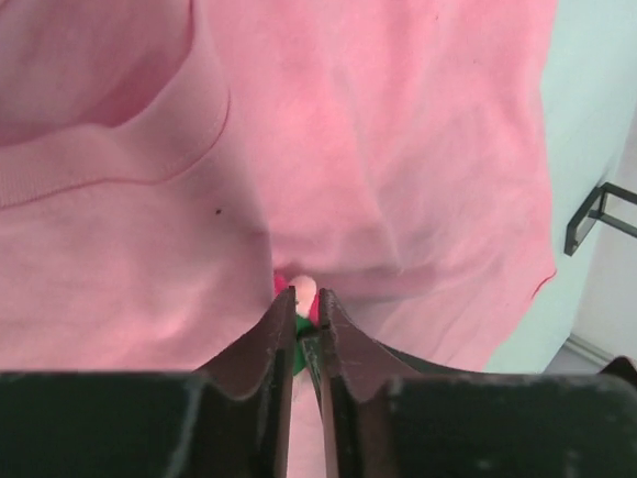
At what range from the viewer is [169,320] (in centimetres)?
15.2

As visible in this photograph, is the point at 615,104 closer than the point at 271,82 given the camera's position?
No

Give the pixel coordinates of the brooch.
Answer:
[302,292]

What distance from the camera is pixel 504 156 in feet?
0.969

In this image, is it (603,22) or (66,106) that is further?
(603,22)

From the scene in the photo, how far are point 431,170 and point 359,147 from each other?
71 millimetres

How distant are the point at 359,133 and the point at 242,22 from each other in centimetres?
7.4

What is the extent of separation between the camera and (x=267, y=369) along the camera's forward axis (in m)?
0.079

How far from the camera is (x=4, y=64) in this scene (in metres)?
0.090

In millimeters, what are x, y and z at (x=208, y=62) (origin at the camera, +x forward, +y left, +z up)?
(116, 30, 48)

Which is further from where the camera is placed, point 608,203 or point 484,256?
point 608,203

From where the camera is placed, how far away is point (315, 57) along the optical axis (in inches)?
5.85

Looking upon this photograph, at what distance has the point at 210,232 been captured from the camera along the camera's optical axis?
0.147 meters

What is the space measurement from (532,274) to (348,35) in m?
0.406

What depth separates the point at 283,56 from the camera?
0.458ft

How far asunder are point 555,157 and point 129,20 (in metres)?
0.395

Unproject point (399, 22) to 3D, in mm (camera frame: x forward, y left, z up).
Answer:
(165, -31, 83)

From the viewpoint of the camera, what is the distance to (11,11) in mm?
88
